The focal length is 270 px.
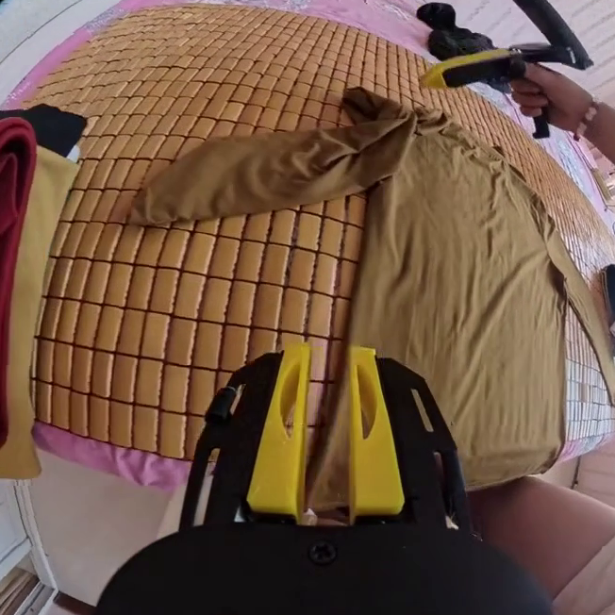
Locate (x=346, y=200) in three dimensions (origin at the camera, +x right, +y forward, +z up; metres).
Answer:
(0.047, 0.322, 0.136)

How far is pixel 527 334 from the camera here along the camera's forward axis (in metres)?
0.361

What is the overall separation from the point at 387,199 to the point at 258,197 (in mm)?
164

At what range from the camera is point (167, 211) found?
0.268 meters

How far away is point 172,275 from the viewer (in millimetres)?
257

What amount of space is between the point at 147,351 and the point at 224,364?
0.081 metres

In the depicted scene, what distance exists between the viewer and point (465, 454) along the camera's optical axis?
11.19 inches

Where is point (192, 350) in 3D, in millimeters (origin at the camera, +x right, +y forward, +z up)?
(-115, 249, -40)

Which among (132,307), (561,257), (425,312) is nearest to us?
(132,307)

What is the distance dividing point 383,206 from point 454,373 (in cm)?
23.7

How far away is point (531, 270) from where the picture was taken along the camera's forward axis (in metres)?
0.403

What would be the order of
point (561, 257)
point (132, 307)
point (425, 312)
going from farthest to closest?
point (561, 257), point (425, 312), point (132, 307)

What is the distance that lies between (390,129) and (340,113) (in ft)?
0.276

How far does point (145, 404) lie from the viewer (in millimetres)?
225

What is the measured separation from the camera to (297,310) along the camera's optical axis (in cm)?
27.5

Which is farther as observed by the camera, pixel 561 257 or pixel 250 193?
pixel 561 257

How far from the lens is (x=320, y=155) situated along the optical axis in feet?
1.079

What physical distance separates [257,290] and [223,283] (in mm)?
36

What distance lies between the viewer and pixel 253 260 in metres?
0.280

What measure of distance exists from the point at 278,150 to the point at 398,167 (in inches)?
6.52

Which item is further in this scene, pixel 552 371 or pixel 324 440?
pixel 552 371

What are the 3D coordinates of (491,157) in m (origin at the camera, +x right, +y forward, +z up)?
(0.393, 0.452, 0.349)

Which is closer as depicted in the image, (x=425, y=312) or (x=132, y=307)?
(x=132, y=307)
